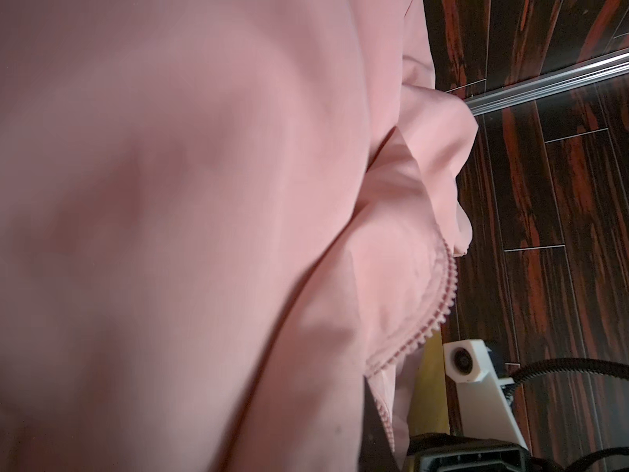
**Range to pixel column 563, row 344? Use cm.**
approximately 47.0 cm

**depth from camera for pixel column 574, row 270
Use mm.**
approximately 480 mm

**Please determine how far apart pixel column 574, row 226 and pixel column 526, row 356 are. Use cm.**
approximately 27.4 cm

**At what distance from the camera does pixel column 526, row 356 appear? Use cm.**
approximately 49.9 cm

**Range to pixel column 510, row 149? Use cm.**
approximately 58.7 cm

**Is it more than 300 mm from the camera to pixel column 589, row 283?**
yep

